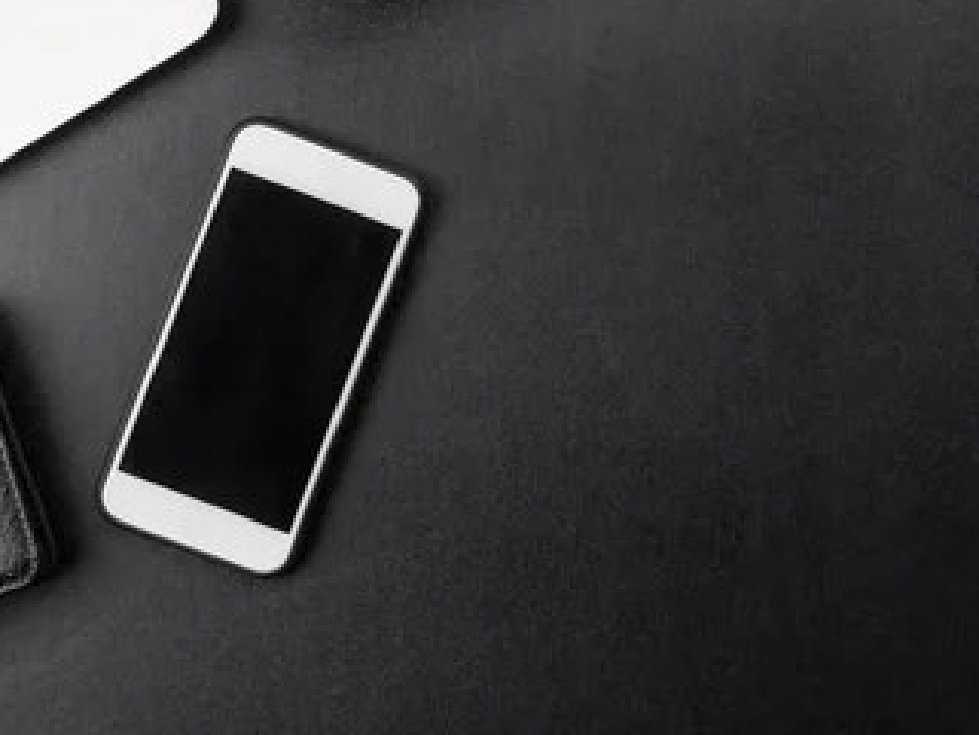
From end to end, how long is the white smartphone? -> 5.5 inches
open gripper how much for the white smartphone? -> 2.6 inches
